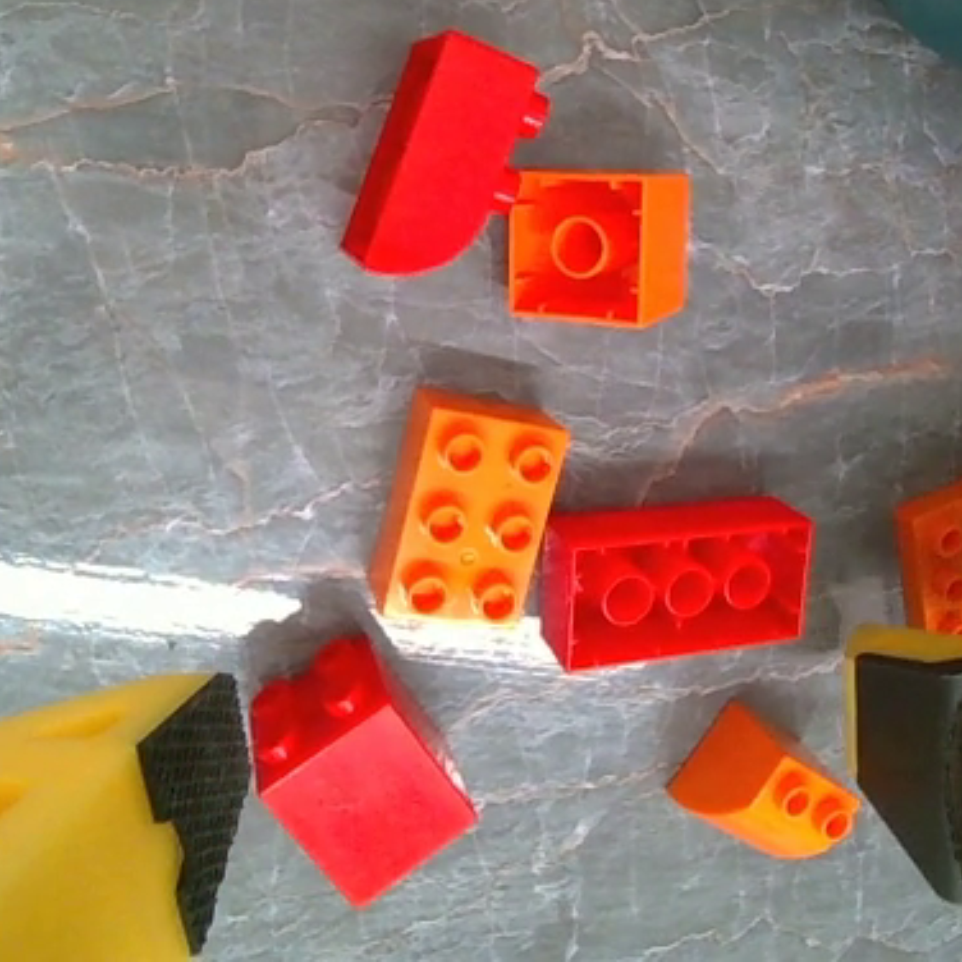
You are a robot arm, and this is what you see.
Input: Should the gripper head left in the camera's view if it wants to get sideways closer to the orange brick at x=950, y=528?
Output: no
Input: I want a half-size crop that excludes the orange brick at x=950, y=528. Which half do I discard, left or right?
Output: right
Input: In pixel coordinates with the origin at the top-left and y increasing downward, which has the larger y value: the red lego at x=354, y=776 or the large orange lego at x=479, y=464?
Output: the red lego
Input: If the gripper shifted slightly right, as seen from its camera, would its distance to the red lego at x=354, y=776 become smaller or larger?
Output: larger
Input: Measuring distance in pixels from the image's bottom edge, which of the large orange lego at x=479, y=464 or the red lego at x=354, y=776 is farther?
Output: the large orange lego
